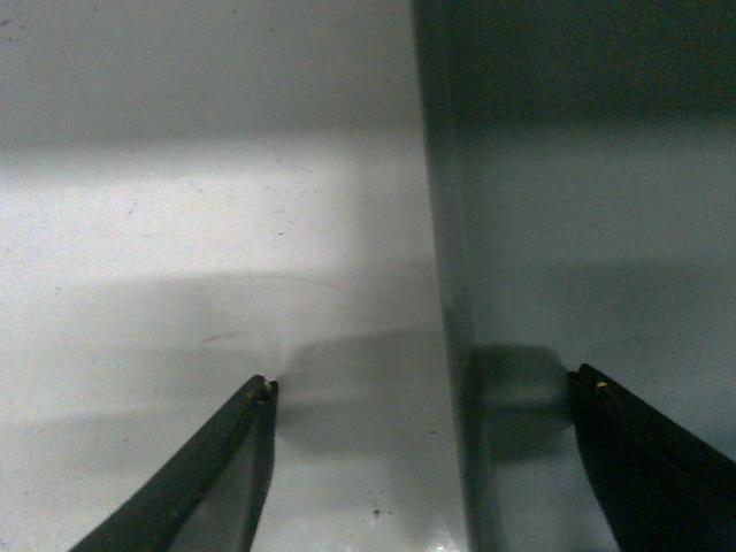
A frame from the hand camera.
How far is the shelf board located at (207, 230) from me, looking through this camera?
110 mm.

How far is the point at (414, 173) from me, looking through this camera?
113 mm.

How far is the point at (557, 133) from me, looking through this camera?
113 mm.

How far is the point at (469, 430) from me, looking through this camera?
99 mm.

How far is the point at (235, 52) from me, looking through this camera?
113 mm.

